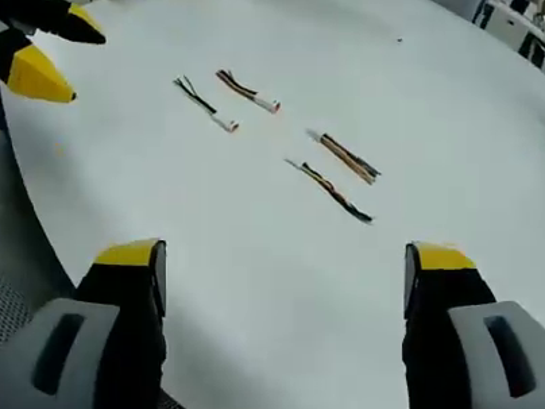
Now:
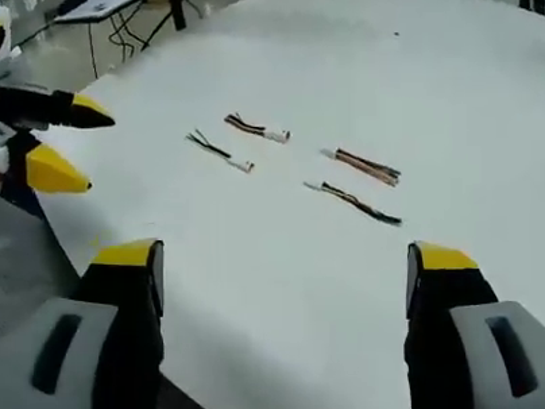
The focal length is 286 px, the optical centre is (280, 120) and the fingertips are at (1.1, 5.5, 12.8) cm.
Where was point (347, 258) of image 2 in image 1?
[315, 244]
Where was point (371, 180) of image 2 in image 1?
[350, 172]
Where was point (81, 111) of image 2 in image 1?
[75, 21]
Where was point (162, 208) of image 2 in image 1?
[135, 148]
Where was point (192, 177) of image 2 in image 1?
[171, 124]
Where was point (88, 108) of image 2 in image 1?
[82, 20]
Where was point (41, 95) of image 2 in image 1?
out of view
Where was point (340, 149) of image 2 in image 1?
[326, 134]
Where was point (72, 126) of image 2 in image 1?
[60, 36]
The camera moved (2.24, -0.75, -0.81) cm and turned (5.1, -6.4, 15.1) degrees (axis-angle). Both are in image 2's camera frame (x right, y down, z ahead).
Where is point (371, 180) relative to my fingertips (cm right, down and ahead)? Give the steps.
In image 1: (350, 172)
Lens distortion: too large to triangulate
Estimated depth ≈ 25.3 cm
Right of the camera ≈ 8.5 cm
Down from the camera ≈ 5.6 cm
From the fingertips = (right, down, depth) - fingertips = (8.5, 5.6, 25.3) - (1.1, 5.5, 12.8) = (7.4, 0.1, 12.5) cm
If I closed now, would that point be between the fingertips? no
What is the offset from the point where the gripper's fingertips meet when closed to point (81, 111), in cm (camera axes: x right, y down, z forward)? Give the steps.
In image 1: (75, 21)
Lens distortion: too large to triangulate
Estimated depth ≈ 22.0 cm
Right of the camera ≈ -18.7 cm
Down from the camera ≈ -0.9 cm
From the fingertips = (right, down, depth) - fingertips = (-18.7, -0.9, 22.0) - (1.1, 5.5, 12.8) = (-19.8, -6.4, 9.2) cm
If I closed now, would that point be between the fingertips? no
